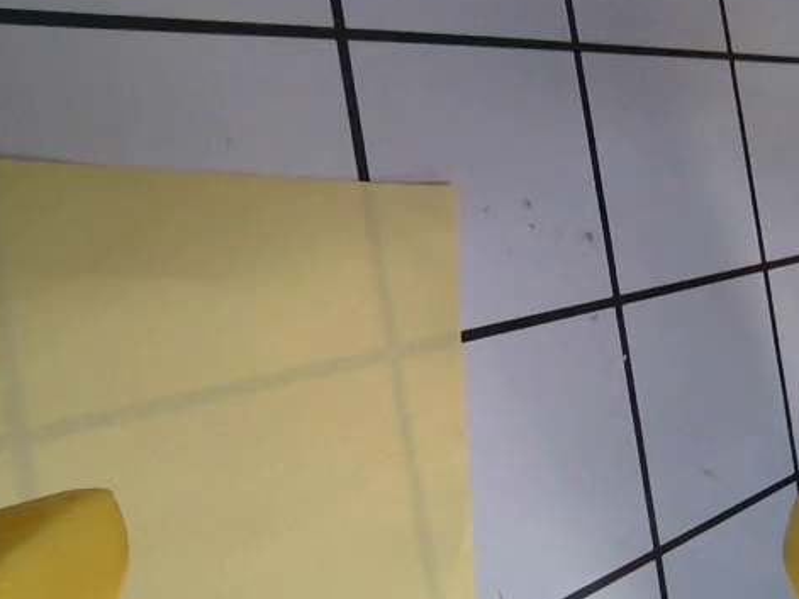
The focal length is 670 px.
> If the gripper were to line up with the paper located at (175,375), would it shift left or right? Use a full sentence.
The paper located at (175,375) lies to the gripper's left.
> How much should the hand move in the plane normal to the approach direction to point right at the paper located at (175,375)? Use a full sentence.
To center the paper located at (175,375) on the tool axis, the gripper moves 7.1 cm left and 2.8 cm down.
